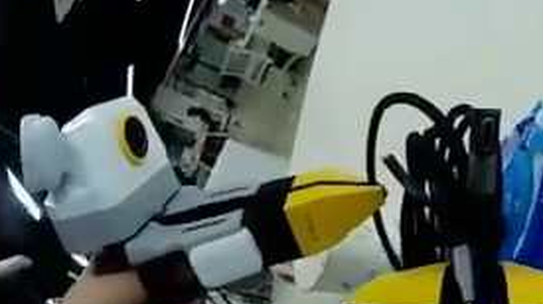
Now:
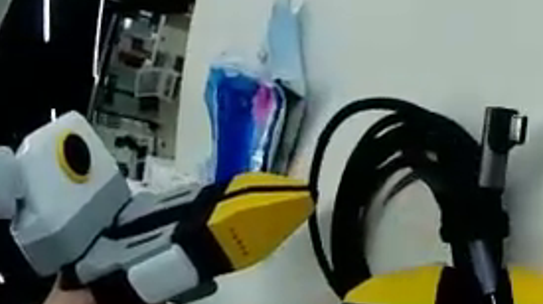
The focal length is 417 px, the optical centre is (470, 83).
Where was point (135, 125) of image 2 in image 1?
[211, 99]
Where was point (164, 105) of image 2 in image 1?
[247, 87]
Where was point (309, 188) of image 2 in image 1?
moved
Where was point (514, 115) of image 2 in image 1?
moved
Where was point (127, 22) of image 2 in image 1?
out of view
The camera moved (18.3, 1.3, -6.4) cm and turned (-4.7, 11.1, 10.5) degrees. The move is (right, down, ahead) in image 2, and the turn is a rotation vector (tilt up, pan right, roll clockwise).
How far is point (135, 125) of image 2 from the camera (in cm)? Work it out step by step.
In image 1: (211, 99)
Lens distortion: too large to triangulate
Depth ≈ 427.5 cm
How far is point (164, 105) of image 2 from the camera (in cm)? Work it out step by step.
In image 1: (247, 87)
Lens distortion: too large to triangulate
Depth ≈ 426.4 cm
